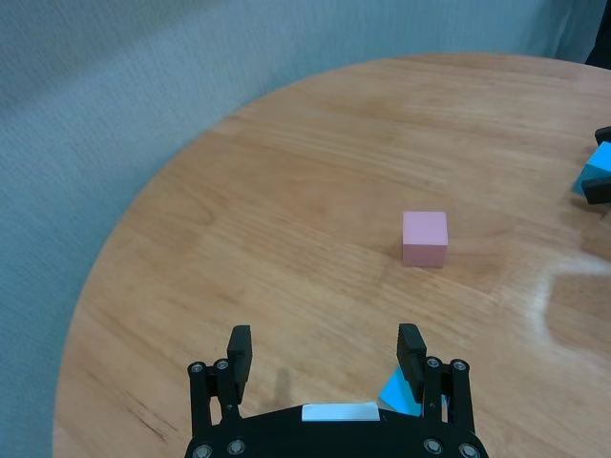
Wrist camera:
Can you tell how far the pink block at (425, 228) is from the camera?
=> 11 inches.
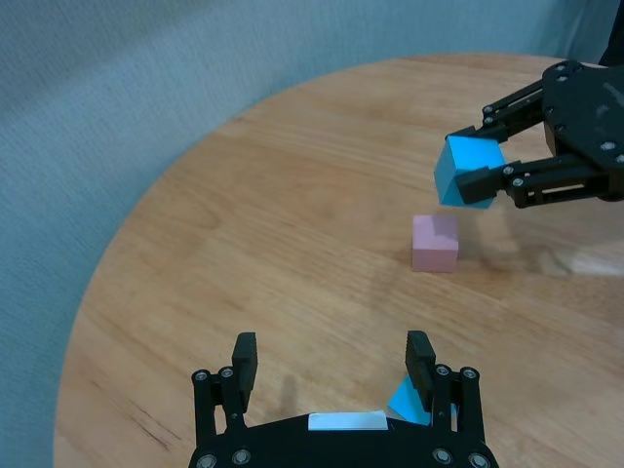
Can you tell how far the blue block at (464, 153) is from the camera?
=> 9 inches.
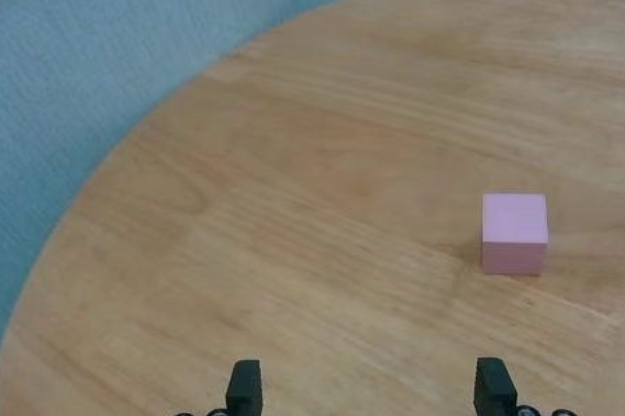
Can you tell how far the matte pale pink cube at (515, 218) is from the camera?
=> 11 inches.
